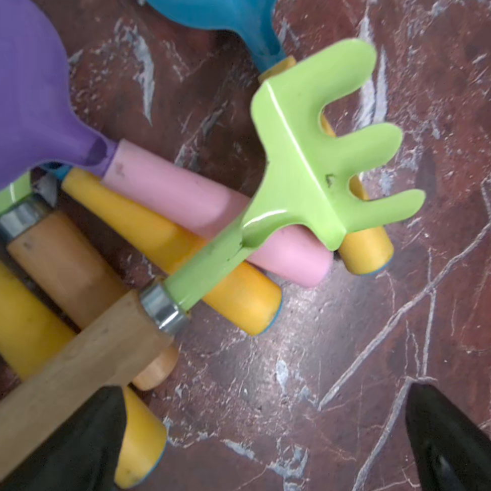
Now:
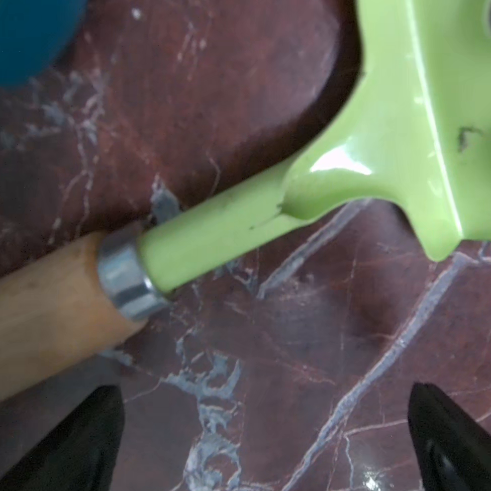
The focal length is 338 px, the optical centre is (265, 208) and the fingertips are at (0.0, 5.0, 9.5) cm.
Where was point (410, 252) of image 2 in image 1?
[386, 378]
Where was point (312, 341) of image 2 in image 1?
[343, 433]
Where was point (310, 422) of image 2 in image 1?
[343, 490]
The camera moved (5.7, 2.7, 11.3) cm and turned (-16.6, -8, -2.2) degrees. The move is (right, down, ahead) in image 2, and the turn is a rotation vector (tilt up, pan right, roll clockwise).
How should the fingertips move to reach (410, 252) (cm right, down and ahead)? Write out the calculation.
Same point in image 1: (386, 378)
Lens distortion: small, but non-square pixels can throw off triangulation
Estimated depth ~ 9.6 cm
Right of the camera = (x - centre x) * depth / focal length = (410 - 265) * 9.6 / 338 = 4.1 cm
Down from the camera = (y - centre y) * depth / focal length = (252 - 208) * 9.6 / 338 = 1.2 cm
Offset = (right, down, depth) - fingertips = (4.1, 1.2, 9.6) - (0.0, 5.0, 9.5) = (4.1, -3.8, 0.1) cm
If I closed now, would that point be between the fingertips? no
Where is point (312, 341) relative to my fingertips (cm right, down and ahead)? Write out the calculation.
Same point in image 1: (343, 433)
Lens distortion: small
Corrected for the turn = (343, 433) rotated by (16.6, 8, 2.2) degrees = (374, 320)
Disparity in x = 374 - 312 = 62 px
Pixels from centre = 374 - 265 = 109 px
Depth = (focal length * move right - pixels from centre * move ahead) / disparity = (338 * 5.7 - 109 * 11.3) / 62 = (1926.6 - 1231.7) / 62 = 694.9 / 62 = 11.2 cm
Right of the camera ~ 1.6 cm
Down from the camera ~ 4.2 cm
Offset = (right, down, depth) - fingertips = (1.6, 4.2, 11.2) - (0.0, 5.0, 9.5) = (1.6, -0.8, 1.7) cm
If I closed now, would that point be between the fingertips? no
